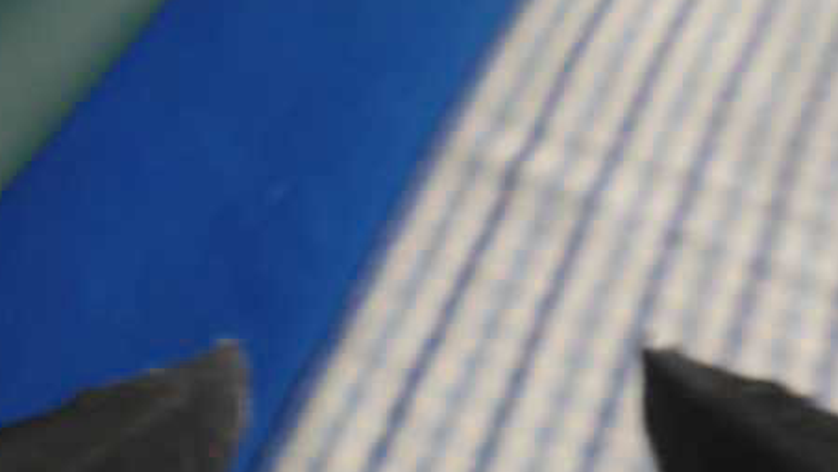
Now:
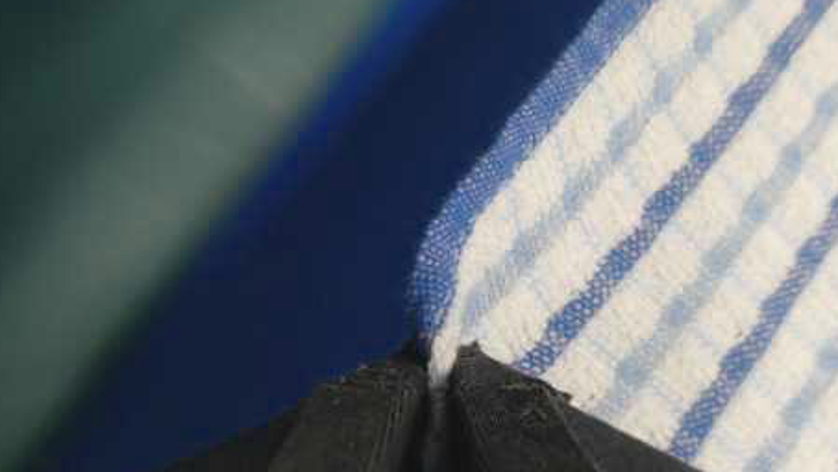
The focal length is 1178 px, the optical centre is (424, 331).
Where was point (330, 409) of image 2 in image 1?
on the gripper
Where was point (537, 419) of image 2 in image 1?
on the gripper
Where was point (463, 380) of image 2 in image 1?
on the gripper
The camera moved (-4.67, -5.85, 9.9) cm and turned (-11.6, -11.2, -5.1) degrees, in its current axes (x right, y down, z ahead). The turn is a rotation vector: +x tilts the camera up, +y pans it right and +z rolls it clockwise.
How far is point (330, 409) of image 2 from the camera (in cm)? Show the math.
In image 1: it moves with the camera, so can't triangulate
Depth: about 12.9 cm
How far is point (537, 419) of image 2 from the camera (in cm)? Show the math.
In image 1: it moves with the camera, so can't triangulate
Depth: about 12.5 cm
